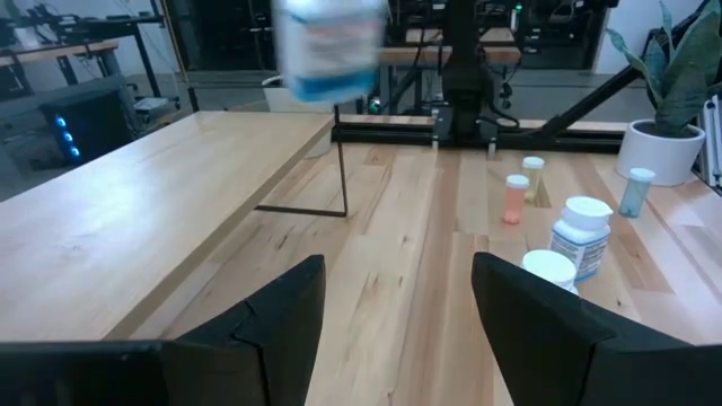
Question: Which way — left or right — should the gripper slide to line up with the small pale bottle at (517, 181)?
Answer: Right

Question: Is the larger white cap at (545, 263) located at a straight-line distance greater than 50 cm from the gripper's fingertips? Answer yes or no.
Answer: No

Question: Relative to where the small pale bottle at (517, 181) is, is the larger white cap at (545, 263) closer to the lens or farther from it?
Answer: Closer

Question: What 3D move in camera directions (left/right, up/down, forward/back) takes the small pale bottle at (517, 181) to the position of the white bottle at (580, 230)?
Answer: 1.9 cm right, then 5.6 cm down, then 10.4 cm back

